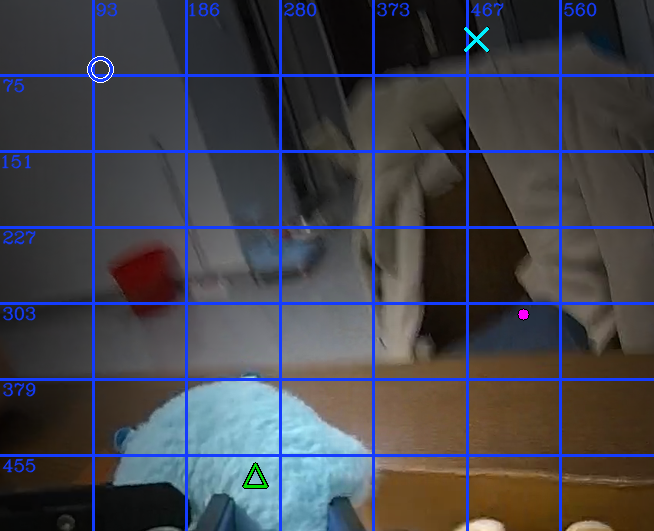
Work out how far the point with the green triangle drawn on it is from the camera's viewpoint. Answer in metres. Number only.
0.13
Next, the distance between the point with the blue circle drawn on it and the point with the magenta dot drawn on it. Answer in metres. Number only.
2.48
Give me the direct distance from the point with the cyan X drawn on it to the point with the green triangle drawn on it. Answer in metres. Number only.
4.47
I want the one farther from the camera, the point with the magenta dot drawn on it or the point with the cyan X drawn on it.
point with the cyan X drawn on it
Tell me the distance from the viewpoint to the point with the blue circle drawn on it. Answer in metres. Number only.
2.57
